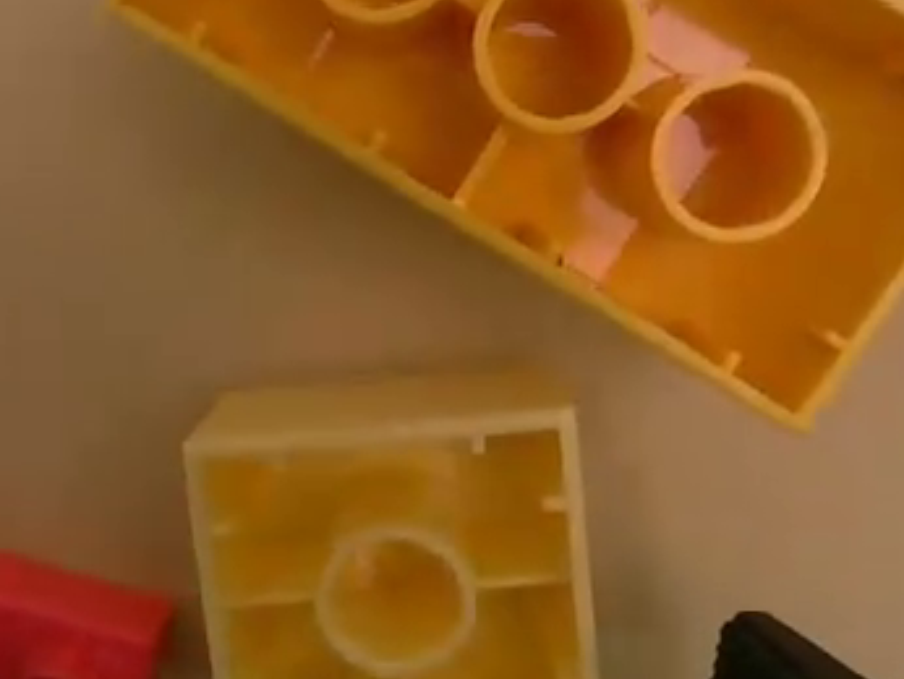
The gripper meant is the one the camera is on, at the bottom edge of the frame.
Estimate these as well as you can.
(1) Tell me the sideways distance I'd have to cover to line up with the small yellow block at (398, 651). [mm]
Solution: Best guess: 5 mm right.
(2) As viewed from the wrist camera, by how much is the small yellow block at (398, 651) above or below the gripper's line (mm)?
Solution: 11 mm up.
